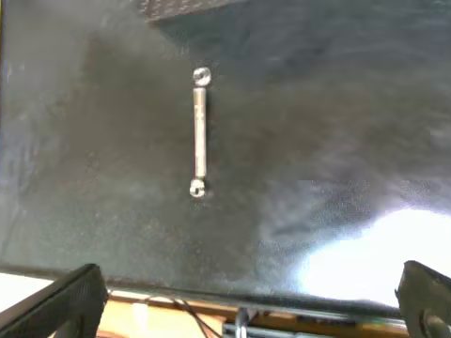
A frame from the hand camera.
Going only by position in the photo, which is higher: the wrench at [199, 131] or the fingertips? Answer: The wrench at [199, 131].
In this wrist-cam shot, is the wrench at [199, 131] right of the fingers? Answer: no
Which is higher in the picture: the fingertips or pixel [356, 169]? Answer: Pixel [356, 169].
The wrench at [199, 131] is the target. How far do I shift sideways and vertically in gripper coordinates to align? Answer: 0.090 meters left / 0.081 meters down.
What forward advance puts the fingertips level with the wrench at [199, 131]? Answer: 0.361 meters forward.
